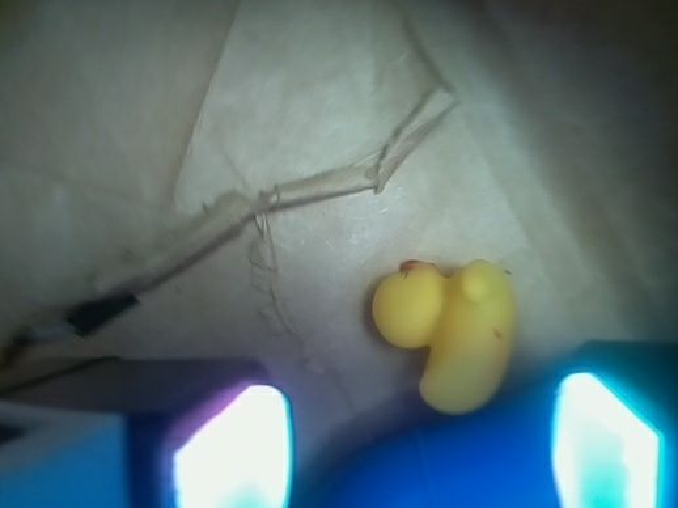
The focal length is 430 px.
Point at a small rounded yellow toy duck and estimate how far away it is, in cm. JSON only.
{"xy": [461, 316], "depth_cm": 8.9}
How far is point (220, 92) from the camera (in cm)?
9.6
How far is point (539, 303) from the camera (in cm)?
10.8
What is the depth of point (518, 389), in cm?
10.5
